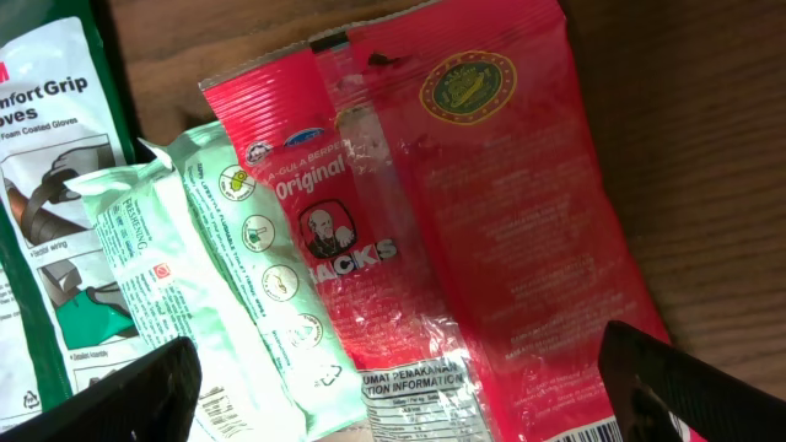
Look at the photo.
1. left/right + up/down from the gripper's centerline to the snack bag near (493, 195)
I need it in centimetres. Leave out the unit. Count right and down as positive.
(3.0, -2.9)
2. Moving forward 10 centimetres along where it's aimed, does the hand stay short of the glove package near (50, 184)?
No.
3. Looking down from my wrist, is the glove package near (50, 184) off to my left?
Yes.
4. If the gripper moves 5 centimetres in the direction it points, is it still short of the snack bag near (493, 195), or not?
No.
5. Looking through the wrist camera, do I go up or down to face the glove package near (50, 184) head-on?
up
